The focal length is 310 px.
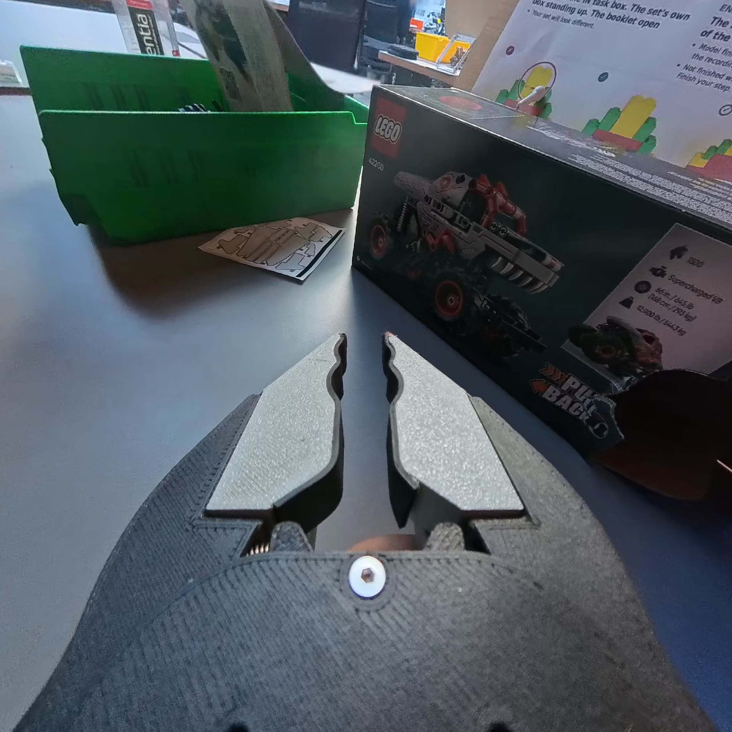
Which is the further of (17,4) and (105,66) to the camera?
(17,4)

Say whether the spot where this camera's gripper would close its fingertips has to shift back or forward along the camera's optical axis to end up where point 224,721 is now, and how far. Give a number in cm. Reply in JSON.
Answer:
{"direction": "back", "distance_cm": 11.6}

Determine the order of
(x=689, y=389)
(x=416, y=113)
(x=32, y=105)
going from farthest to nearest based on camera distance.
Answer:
(x=32, y=105) → (x=416, y=113) → (x=689, y=389)

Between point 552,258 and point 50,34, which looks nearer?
point 552,258

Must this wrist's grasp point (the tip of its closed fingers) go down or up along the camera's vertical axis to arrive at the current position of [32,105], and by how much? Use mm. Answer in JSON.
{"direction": "up", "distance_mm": 389}

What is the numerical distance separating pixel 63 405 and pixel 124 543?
7.22 inches

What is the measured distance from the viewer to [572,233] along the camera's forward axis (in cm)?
16.0

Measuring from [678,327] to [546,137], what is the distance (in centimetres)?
13.0

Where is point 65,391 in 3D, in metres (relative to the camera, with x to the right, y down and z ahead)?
(-0.184, 0.016, 0.188)

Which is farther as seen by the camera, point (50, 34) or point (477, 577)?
point (50, 34)

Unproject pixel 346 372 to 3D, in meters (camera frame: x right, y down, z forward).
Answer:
(-0.014, 0.005, 0.227)

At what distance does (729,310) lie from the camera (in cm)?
12.9

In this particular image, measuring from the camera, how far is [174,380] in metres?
0.203

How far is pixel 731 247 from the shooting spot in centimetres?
12.2

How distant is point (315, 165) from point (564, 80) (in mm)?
234

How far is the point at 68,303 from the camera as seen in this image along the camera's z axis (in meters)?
0.233

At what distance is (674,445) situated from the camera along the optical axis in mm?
207

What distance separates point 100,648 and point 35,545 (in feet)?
0.495

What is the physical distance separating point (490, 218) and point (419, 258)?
65mm

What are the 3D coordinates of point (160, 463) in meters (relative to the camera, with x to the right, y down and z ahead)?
(-0.113, 0.054, 0.169)

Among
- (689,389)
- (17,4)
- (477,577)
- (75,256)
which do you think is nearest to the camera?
(477,577)

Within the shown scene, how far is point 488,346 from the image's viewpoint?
230mm

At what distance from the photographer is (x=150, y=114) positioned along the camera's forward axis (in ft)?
0.743

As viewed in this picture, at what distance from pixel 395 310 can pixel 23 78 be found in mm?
761

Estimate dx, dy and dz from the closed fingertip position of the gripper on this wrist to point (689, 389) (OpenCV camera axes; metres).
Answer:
(0.180, 0.027, 0.017)

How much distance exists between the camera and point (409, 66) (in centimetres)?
170.3

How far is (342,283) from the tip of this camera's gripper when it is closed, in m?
0.160
